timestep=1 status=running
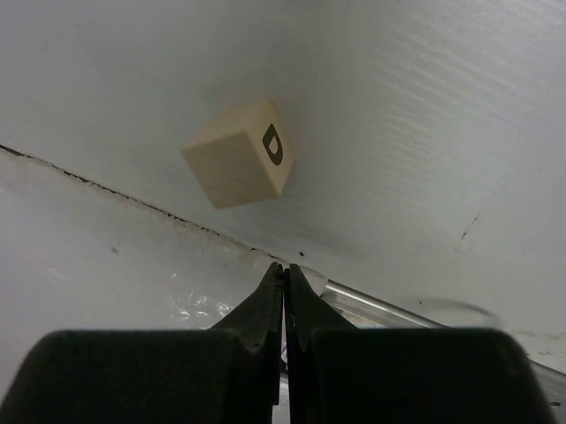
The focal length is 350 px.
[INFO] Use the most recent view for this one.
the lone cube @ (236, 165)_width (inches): 1.6
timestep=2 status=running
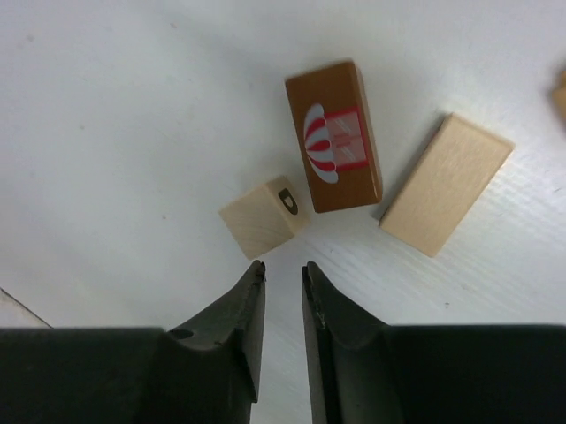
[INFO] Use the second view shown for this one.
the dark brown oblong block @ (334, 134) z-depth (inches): 5.6
